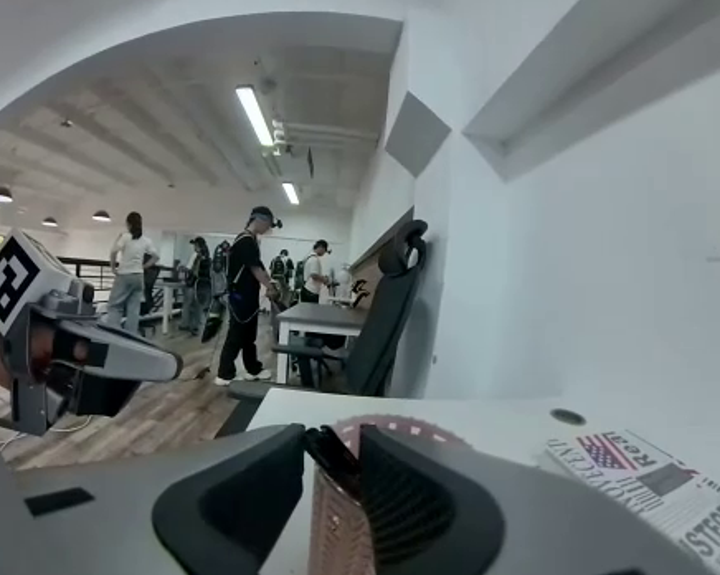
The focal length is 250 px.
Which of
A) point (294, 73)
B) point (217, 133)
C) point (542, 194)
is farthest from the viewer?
point (217, 133)

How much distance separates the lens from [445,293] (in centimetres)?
72.8

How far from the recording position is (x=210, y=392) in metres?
1.816

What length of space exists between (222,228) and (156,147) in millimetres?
2091

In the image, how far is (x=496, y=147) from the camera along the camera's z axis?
0.743 m

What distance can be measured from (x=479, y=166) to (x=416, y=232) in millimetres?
302

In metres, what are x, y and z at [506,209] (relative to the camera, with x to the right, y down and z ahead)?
(0.466, -0.252, 0.733)

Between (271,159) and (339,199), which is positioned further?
(339,199)

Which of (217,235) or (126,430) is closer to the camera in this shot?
(126,430)

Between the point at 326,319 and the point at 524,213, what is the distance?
3.493ft

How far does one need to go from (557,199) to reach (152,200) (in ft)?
22.026

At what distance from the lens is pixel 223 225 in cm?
481.5

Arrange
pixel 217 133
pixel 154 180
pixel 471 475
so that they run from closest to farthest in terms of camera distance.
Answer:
pixel 471 475 → pixel 217 133 → pixel 154 180

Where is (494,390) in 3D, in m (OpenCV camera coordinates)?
(0.420, 0.311, 0.690)

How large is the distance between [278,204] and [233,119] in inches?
76.31

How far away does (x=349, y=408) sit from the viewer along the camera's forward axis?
359 millimetres

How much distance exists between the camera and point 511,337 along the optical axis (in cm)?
66.5

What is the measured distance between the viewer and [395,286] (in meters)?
0.793

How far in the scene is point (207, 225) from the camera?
15.580ft

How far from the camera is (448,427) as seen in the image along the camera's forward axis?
1.062 ft

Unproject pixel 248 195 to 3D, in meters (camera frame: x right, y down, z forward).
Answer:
(-2.339, -1.990, 4.873)

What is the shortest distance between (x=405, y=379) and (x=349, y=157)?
382.1 cm

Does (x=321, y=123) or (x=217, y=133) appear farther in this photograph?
(x=217, y=133)
